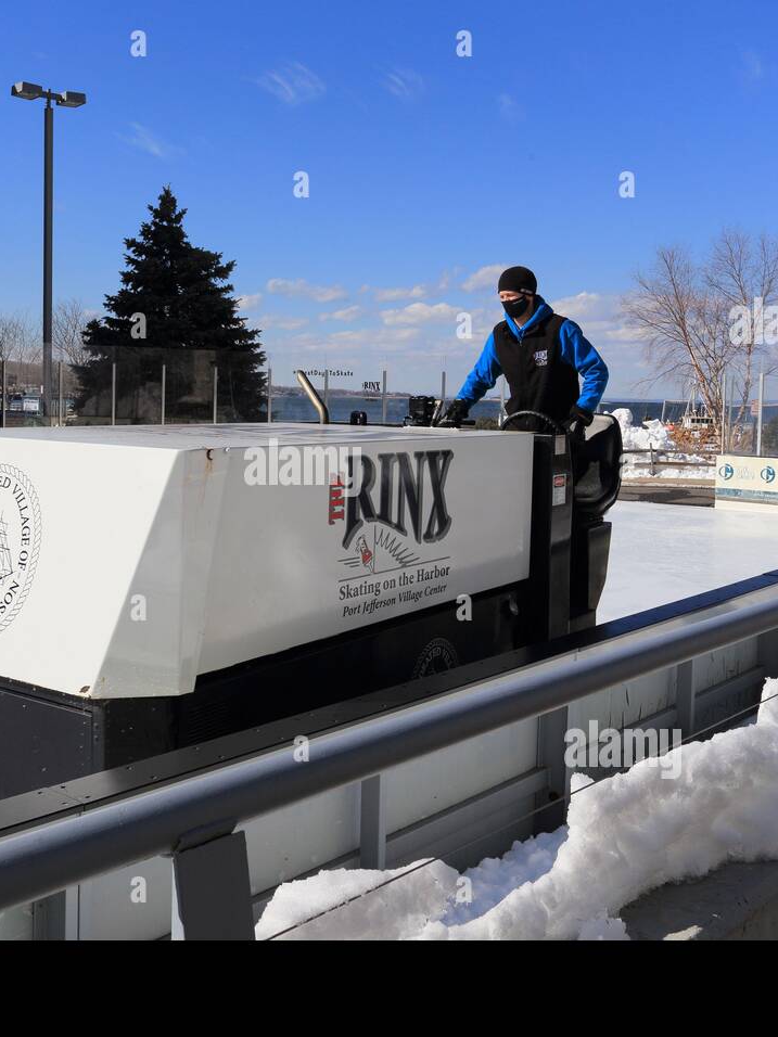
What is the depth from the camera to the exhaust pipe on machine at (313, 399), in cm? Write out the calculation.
Edges: (299, 369), (329, 423)
Actual size parallel to the image plane ≈ 31.0 cm
Size in the image = √((329 - 299)² + (423 - 369)²) = 62 px
Focal length ≈ 1180 px
Depth = focal length × actual size / size in the image = 1180 × 31.0 / 62 = 590.0 cm
